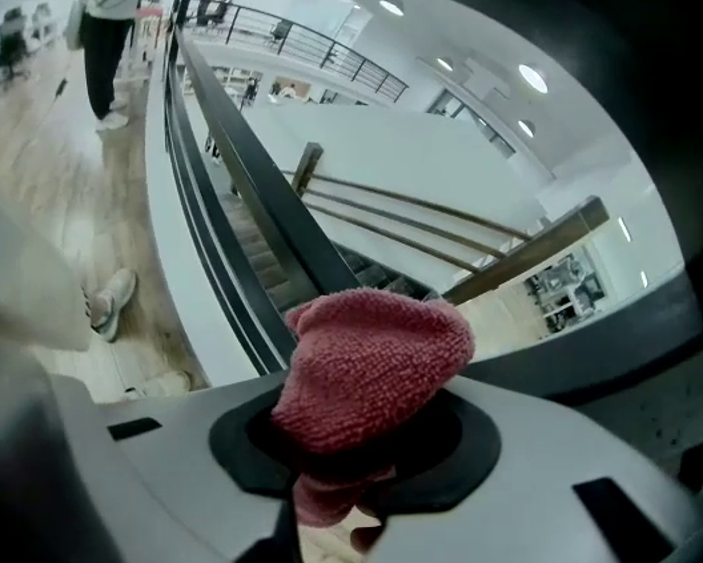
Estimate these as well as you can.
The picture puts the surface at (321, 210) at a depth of two hundred twenty-nine centimetres.
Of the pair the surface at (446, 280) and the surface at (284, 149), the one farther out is the surface at (284, 149).
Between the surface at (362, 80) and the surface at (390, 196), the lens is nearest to the surface at (390, 196).
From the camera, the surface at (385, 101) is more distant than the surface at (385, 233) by four hundred twenty centimetres.
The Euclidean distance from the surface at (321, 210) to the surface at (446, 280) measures one hundred fifty-eight centimetres.
